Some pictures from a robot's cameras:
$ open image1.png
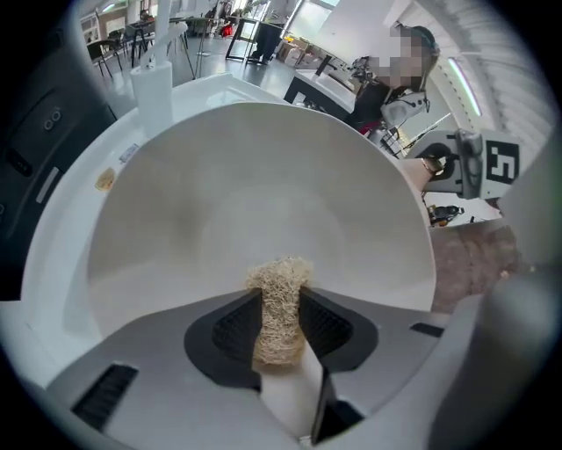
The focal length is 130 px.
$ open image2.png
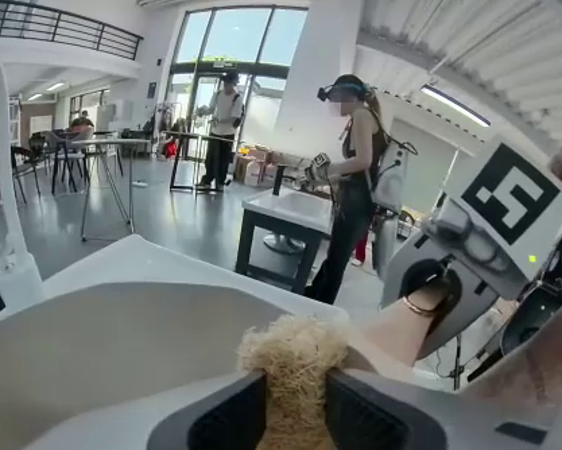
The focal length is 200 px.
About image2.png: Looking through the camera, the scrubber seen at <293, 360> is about 3 in away.
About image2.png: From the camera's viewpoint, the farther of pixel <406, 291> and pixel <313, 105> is pixel <313, 105>.
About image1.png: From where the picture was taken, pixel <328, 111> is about 26 in away.
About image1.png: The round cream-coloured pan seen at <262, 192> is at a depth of 7 in.
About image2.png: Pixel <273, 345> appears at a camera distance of 4 in.
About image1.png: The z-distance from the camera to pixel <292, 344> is 4 in.
